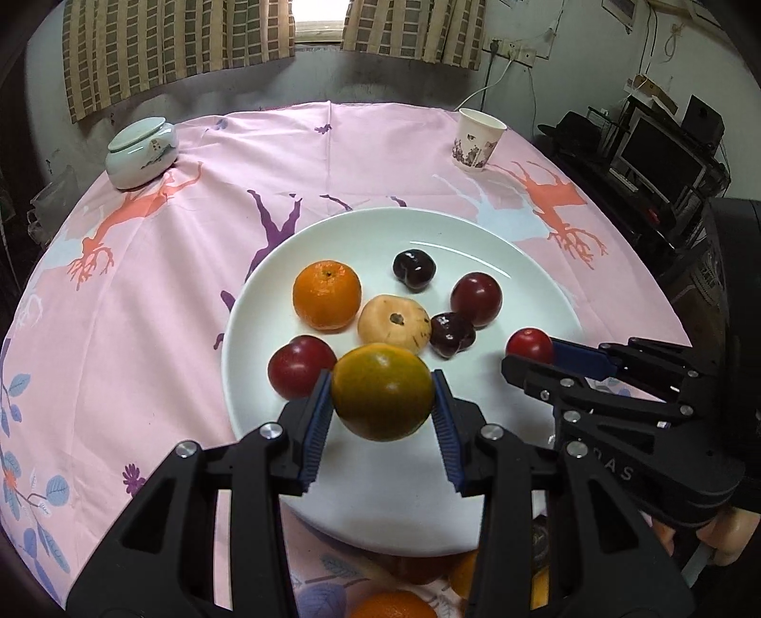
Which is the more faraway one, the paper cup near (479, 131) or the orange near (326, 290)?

The farther one is the paper cup.

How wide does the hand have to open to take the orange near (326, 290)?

Approximately 4.4 cm.

